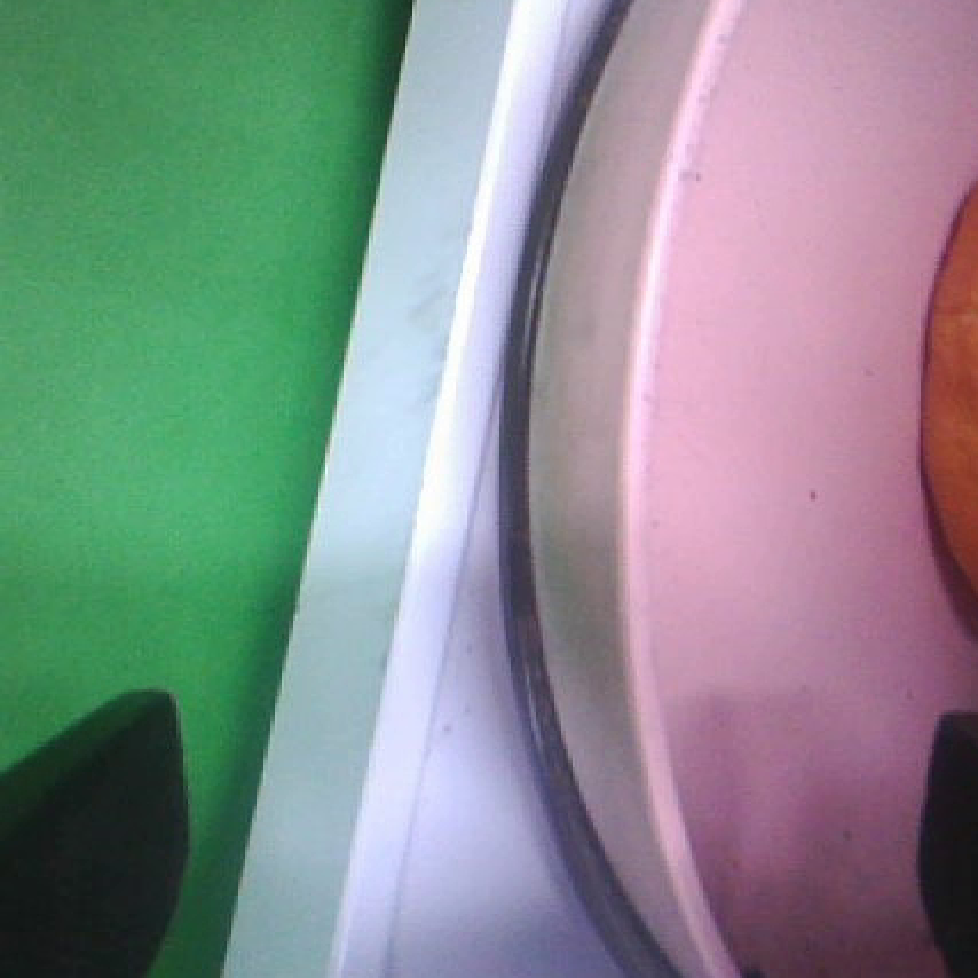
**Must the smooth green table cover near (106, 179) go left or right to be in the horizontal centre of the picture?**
right

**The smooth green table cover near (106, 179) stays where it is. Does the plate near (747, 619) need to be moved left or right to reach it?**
left

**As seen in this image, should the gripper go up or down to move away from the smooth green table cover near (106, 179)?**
down

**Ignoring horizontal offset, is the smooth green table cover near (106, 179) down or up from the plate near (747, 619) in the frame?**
up

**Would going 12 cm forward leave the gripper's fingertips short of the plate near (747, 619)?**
no

